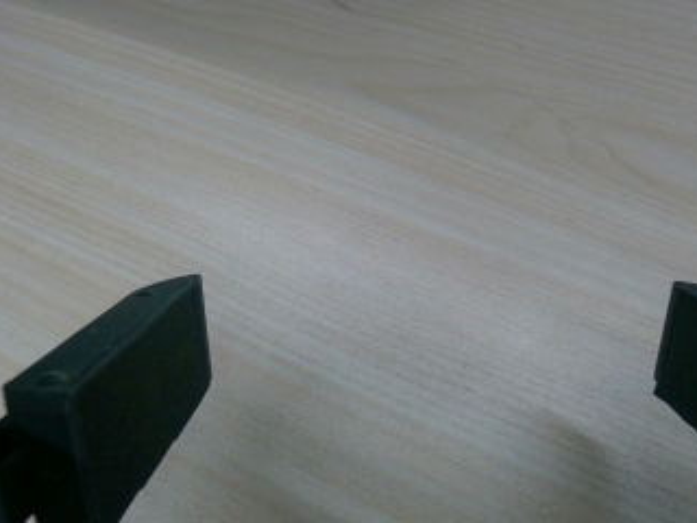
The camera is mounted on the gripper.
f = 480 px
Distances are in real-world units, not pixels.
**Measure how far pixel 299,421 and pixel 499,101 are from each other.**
About 19.4 cm apart.

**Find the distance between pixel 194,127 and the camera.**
Its depth is about 25.2 cm.

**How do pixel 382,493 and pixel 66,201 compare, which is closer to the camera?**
Pixel 382,493 sits closer.

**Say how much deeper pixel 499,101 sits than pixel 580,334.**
It's 8.1 cm farther away.

